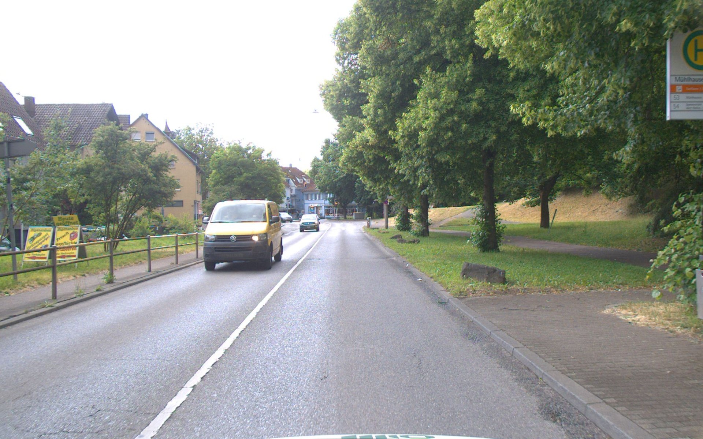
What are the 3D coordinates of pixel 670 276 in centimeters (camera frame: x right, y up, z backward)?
(431, -80, -813)

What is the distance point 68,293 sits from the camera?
11.4m

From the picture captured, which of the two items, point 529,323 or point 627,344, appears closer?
point 627,344

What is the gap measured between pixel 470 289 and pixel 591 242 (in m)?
16.2

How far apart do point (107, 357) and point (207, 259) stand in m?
14.2

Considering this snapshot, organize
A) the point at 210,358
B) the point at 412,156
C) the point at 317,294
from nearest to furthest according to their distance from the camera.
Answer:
the point at 210,358, the point at 317,294, the point at 412,156

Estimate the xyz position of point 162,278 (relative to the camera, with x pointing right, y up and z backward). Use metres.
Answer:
(-4.84, -1.49, -14.67)

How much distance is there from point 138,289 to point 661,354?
10.1 meters

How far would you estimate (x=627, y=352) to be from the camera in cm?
626

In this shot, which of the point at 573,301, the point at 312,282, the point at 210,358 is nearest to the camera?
the point at 210,358

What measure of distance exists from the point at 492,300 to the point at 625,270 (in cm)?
503

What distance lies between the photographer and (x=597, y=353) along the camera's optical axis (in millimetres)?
6325

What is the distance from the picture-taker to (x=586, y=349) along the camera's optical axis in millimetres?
6427

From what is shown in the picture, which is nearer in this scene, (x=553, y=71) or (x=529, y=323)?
(x=553, y=71)

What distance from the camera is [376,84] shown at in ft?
62.8

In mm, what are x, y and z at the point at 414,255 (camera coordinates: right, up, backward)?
(1879, -1226, -19299)

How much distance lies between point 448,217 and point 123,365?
196 feet

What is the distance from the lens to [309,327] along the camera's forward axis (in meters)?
8.27

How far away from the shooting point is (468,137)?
52.7 ft

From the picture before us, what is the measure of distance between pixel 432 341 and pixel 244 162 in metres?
43.5

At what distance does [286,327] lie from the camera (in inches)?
321

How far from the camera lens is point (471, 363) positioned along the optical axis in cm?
632
